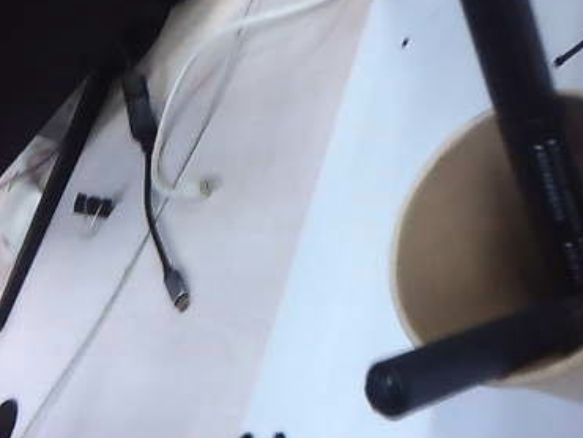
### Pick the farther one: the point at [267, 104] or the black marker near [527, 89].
the point at [267, 104]

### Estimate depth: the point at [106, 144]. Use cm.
65 centimetres

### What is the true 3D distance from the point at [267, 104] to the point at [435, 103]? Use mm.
151 millimetres

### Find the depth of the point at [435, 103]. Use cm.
35 centimetres

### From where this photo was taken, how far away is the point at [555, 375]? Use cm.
15 centimetres

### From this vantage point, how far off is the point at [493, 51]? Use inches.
6 inches

